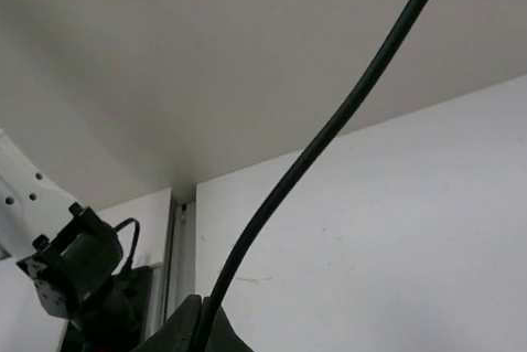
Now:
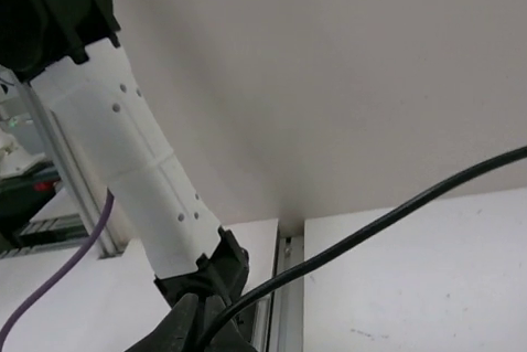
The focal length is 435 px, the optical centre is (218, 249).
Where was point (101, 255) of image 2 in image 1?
[1, 256]
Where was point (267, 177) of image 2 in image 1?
[150, 148]
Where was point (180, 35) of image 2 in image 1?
[24, 14]
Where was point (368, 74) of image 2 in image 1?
[223, 29]
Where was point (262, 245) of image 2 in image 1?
[157, 216]
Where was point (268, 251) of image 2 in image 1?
[162, 221]
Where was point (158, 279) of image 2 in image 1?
[21, 267]
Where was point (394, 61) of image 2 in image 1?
[244, 12]
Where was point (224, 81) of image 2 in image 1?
[82, 55]
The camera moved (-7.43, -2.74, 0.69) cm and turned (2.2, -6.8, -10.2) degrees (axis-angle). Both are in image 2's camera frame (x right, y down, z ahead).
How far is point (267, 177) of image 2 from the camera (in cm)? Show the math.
In image 1: (150, 148)
Lens distortion: small
With the camera's turn undone = (150, 148) rotated by (-2.2, 6.8, 10.2) degrees = (219, 161)
Shift in x = 219 - 267 = -48 px
Pixels from centre = 219 - 218 = 1 px
Depth = (focal length · move right - pixels from centre · move ahead) / shift = (435 · (-7.43) - 1 · 0.69) / (-48) = (-3232.05 - 0.69) / (-48) = -3232.74 / (-48) = 67.3 cm
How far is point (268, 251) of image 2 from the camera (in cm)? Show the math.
In image 1: (162, 221)
Lens distortion: small
With the camera's turn undone = (162, 221) rotated by (-2.2, 6.8, 10.2) degrees = (218, 233)
Shift in x = 218 - 268 = -50 px
Pixels from centre = 218 - 218 = 0 px
Depth = (focal length · move right - pixels from centre · move ahead) / shift = (435 · (-7.43) - 0 · 0.69) / (-50) = (-3232.05 - 0) / (-50) = -3232.05 / (-50) = 64.6 cm
